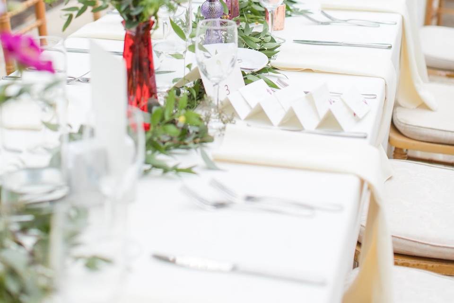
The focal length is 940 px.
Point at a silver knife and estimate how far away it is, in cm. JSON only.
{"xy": [240, 269], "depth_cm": 119.3}
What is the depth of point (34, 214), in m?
1.228
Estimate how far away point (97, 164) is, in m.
1.212
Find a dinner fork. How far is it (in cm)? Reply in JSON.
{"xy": [274, 199], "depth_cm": 134.4}
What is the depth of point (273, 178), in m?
1.410
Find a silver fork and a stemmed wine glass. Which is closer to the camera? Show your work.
Silver fork: at (243, 205), depth ≈ 133.1 cm
Stemmed wine glass: at (216, 56), depth ≈ 152.7 cm
Depths: 133.1 < 152.7
Closer: silver fork
